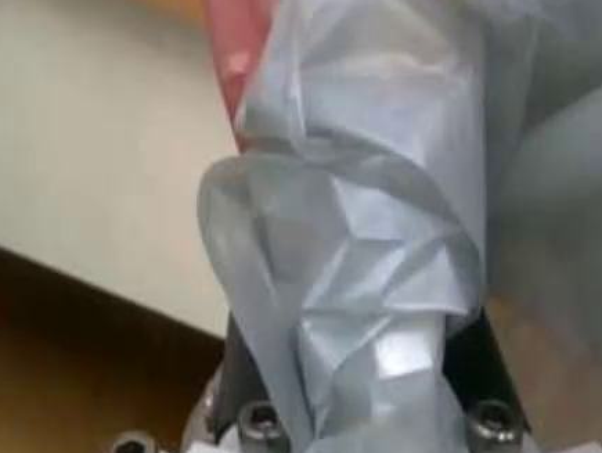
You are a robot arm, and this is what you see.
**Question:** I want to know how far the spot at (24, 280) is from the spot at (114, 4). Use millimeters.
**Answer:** 453

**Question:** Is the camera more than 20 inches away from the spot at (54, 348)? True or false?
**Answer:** True

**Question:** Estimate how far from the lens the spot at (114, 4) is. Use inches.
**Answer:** 14.3

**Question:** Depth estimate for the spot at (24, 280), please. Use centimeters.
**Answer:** 74.2

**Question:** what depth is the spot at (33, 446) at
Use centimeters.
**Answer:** 60.0

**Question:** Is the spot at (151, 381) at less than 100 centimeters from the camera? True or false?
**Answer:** True

